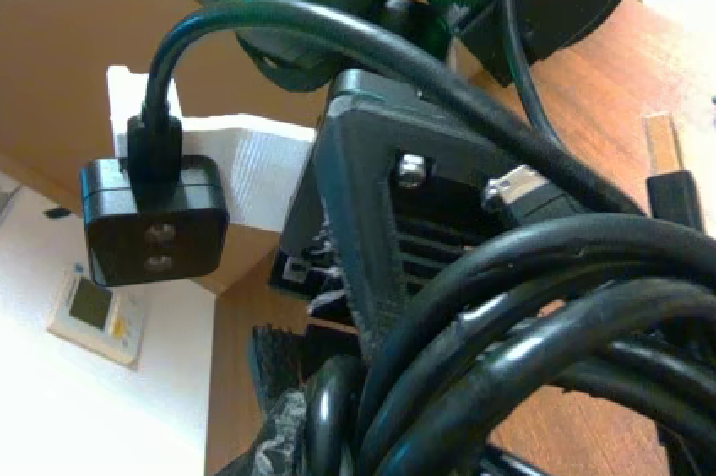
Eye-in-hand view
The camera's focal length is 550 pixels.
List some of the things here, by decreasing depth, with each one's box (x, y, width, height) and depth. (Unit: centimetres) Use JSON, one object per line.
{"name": "white wall thermostat", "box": [47, 265, 97, 100], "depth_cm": 76.8}
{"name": "black plastic mount", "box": [272, 69, 245, 287], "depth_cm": 12.8}

